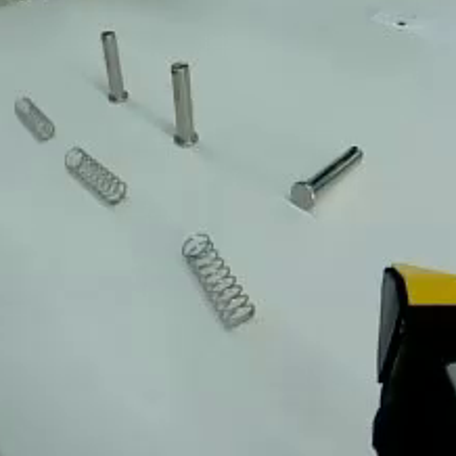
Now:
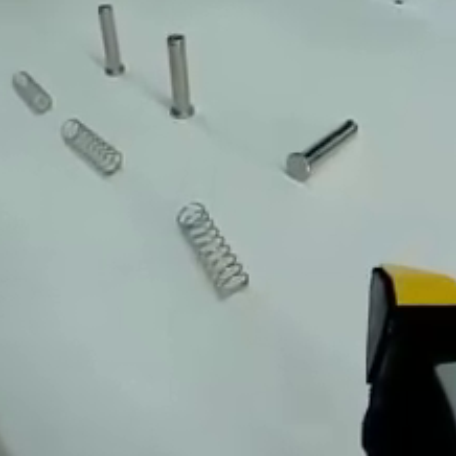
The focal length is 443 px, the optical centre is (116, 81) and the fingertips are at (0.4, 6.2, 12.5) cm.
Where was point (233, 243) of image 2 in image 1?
[238, 274]
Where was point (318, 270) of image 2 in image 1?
[325, 297]
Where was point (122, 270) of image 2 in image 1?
[127, 300]
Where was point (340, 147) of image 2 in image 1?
[345, 174]
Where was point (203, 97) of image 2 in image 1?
[207, 124]
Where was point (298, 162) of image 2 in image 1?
[302, 190]
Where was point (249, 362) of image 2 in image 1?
[255, 389]
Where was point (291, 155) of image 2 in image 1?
[296, 184]
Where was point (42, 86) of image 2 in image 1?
[45, 113]
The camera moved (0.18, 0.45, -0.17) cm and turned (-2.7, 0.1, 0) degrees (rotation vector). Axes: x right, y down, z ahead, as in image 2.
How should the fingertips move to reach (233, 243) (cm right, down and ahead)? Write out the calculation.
Same point in image 1: (238, 274)
Lens distortion: too large to triangulate
Depth by eye ≈ 20.2 cm
Right of the camera ≈ 5.7 cm
Down from the camera ≈ 7.9 cm
Offset = (right, down, depth) - fingertips = (5.7, 7.9, 20.2) - (0.4, 6.2, 12.5) = (5.3, 1.7, 7.7) cm
Between the fingers? no
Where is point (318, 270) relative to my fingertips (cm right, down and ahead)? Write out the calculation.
Same point in image 1: (325, 297)
Lens distortion: too large to triangulate
Depth by eye ≈ 17.7 cm
Right of the camera ≈ 9.4 cm
Down from the camera ≈ 8.8 cm
Offset = (right, down, depth) - fingertips = (9.4, 8.8, 17.7) - (0.4, 6.2, 12.5) = (9.0, 2.6, 5.2) cm
Between the fingers? no
